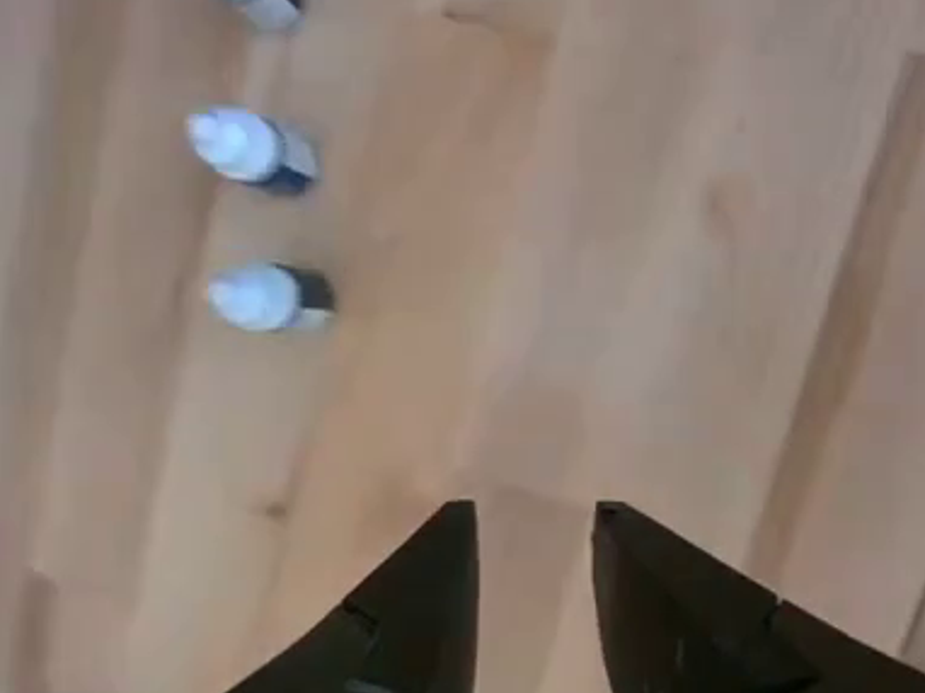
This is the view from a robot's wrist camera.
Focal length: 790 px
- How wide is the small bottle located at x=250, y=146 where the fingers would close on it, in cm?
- 1.7 cm
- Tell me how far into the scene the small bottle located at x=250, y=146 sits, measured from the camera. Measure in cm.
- 20.0 cm
